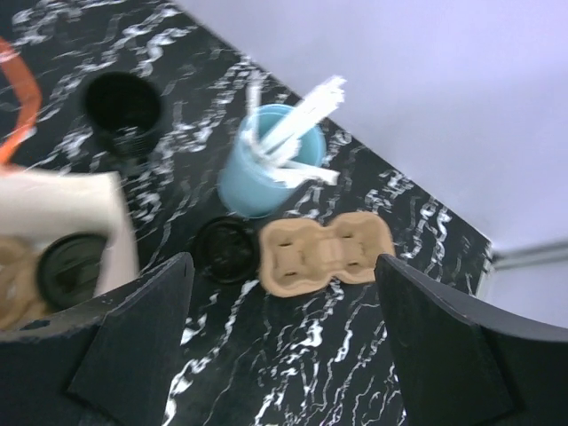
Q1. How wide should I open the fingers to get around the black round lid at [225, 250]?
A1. Roughly 0.086 metres

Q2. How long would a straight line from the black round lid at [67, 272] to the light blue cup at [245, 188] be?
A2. Roughly 0.219 metres

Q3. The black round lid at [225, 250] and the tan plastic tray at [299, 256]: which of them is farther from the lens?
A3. The tan plastic tray

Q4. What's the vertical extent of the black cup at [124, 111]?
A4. Roughly 0.141 metres

